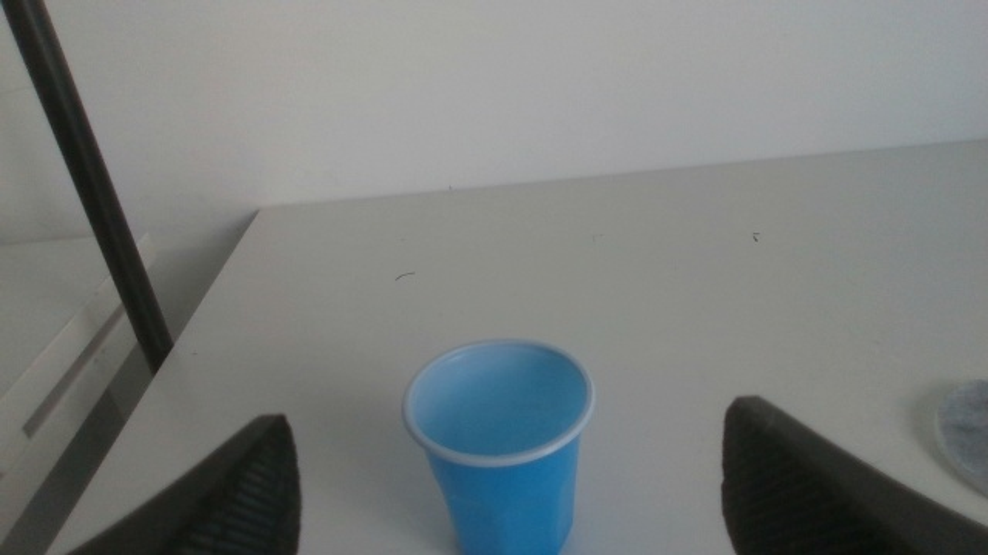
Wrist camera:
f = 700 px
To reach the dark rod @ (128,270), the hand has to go left.
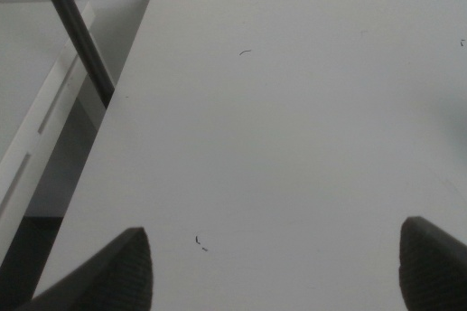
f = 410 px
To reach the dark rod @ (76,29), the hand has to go left.
